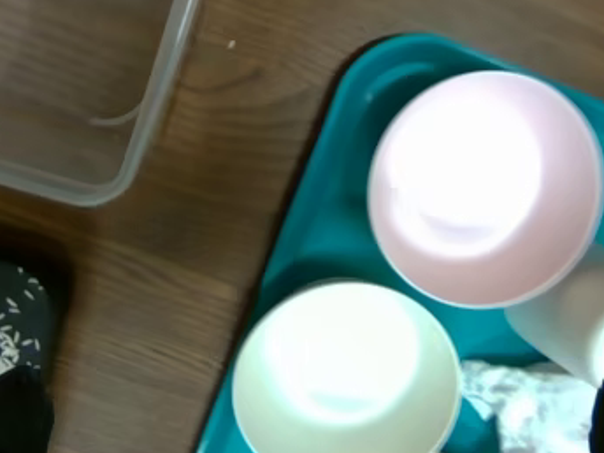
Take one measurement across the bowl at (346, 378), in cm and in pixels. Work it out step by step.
Actual size ≈ 11.9 cm
Edges: (232, 386), (459, 386)
Size in the image = 459 - 232 = 227 px
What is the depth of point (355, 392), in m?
0.336
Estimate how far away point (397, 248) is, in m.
0.300
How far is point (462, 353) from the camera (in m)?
0.349
